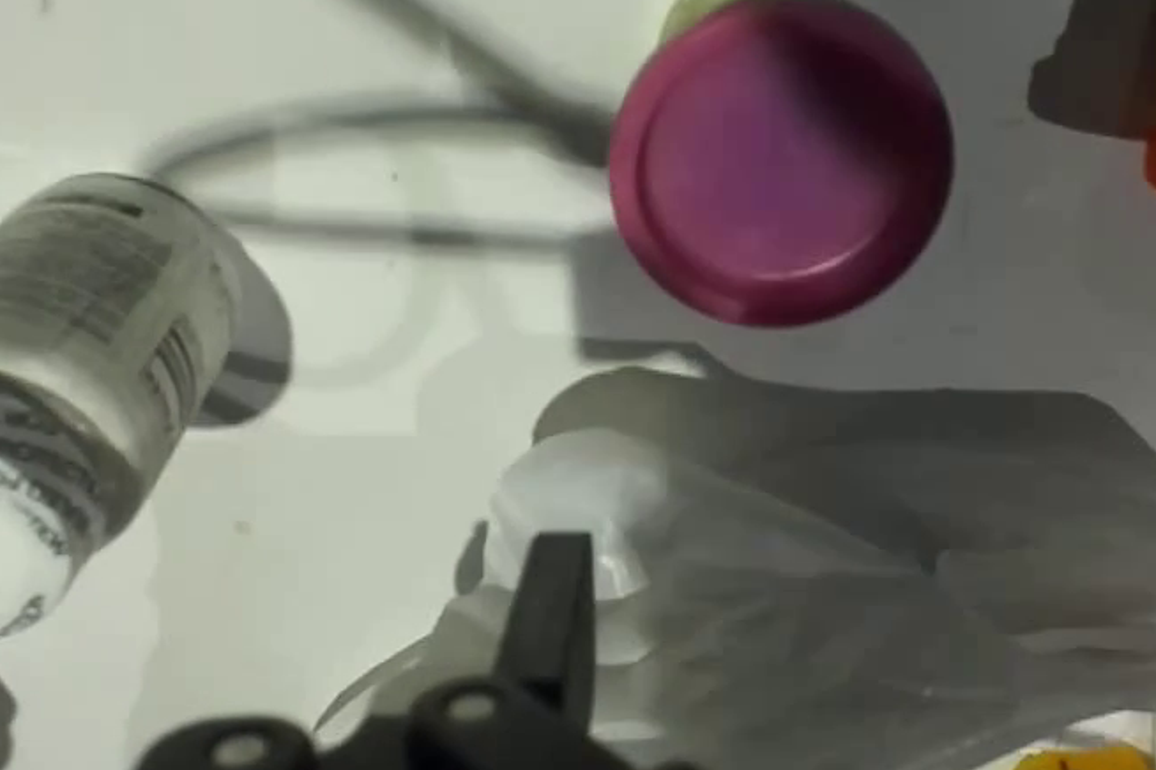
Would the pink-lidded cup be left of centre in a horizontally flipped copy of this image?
yes
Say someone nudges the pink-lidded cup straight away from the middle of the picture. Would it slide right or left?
right
